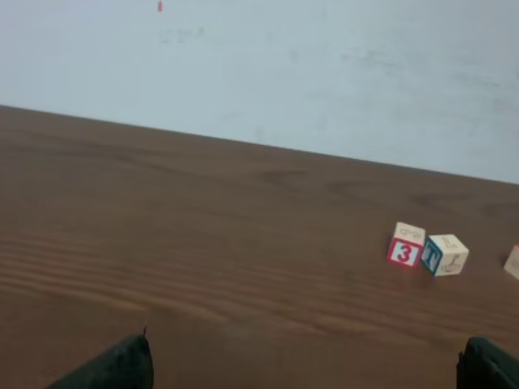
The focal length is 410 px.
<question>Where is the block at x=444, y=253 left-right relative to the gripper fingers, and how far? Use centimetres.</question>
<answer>Right by 12.9 cm</answer>
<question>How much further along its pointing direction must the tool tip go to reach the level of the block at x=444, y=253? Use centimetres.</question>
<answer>26.2 cm</answer>
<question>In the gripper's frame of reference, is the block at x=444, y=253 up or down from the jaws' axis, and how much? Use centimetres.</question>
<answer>Down by 13.4 cm</answer>
